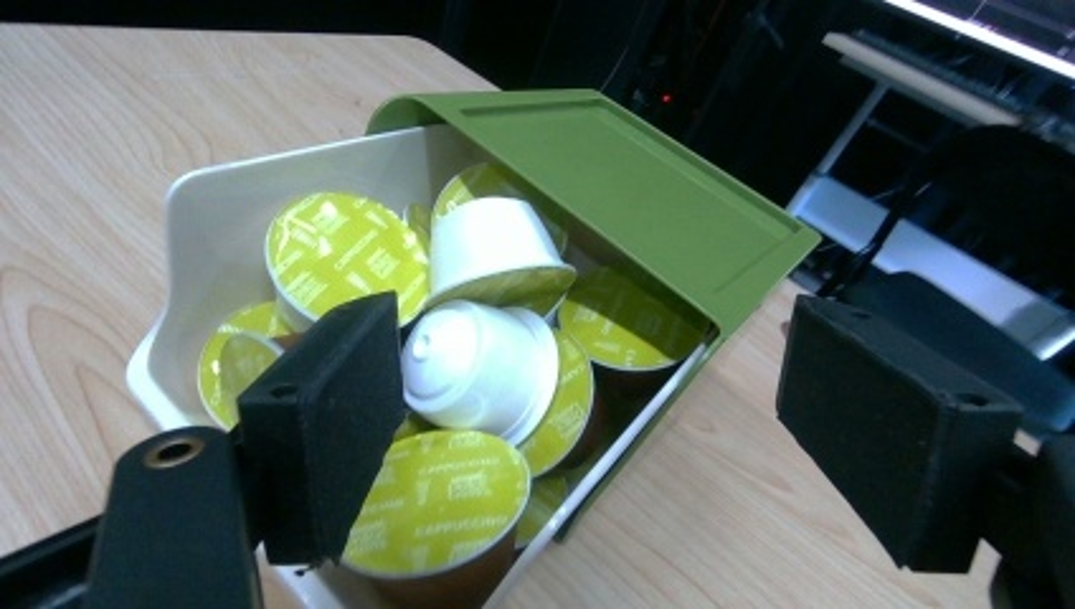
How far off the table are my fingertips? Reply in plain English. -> The drop is 5.4 inches.
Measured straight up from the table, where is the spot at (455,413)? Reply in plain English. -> Its height is 3.1 inches.
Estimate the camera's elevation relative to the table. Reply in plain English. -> It's 8.1 inches up.
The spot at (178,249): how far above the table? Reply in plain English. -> It's 3.4 inches up.
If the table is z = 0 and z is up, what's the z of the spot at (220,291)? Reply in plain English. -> Its height is 2.6 inches.
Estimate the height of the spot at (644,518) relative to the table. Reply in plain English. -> Its height is 0.0 inches.
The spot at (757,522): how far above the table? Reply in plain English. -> Its height is 0.0 inches.
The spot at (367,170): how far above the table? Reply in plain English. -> It's 4.0 inches up.
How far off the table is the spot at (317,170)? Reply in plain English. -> Its height is 4.2 inches.
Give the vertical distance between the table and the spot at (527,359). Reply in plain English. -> Its height is 3.5 inches.
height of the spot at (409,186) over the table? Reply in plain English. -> It's 3.7 inches up.
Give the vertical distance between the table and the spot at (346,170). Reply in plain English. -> Its height is 4.1 inches.
